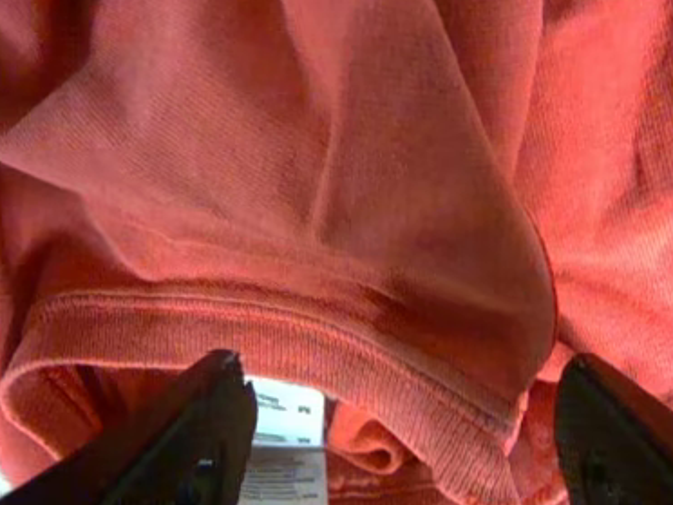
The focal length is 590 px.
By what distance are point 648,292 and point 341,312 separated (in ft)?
0.266

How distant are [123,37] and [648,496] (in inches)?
4.83

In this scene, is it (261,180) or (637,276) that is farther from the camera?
(637,276)

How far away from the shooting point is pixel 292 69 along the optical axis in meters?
0.117

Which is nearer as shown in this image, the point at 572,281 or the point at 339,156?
the point at 339,156

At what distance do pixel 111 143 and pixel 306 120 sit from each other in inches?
1.62

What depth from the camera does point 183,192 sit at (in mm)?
124

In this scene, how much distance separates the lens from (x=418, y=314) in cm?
12.0

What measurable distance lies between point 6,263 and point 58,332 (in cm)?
2.1

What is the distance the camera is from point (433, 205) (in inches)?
4.32

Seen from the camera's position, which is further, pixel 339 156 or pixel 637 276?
pixel 637 276

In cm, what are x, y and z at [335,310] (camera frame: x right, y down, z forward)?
(0.0, 1.2, 12.5)

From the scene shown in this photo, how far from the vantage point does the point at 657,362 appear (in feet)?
0.501

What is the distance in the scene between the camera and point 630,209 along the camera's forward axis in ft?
0.433

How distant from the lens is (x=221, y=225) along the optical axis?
0.125 meters

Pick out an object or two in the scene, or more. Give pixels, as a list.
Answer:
- white label (286, 437)

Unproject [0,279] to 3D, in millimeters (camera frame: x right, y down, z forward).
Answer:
(-77, 6, 145)

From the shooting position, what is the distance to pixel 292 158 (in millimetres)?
118
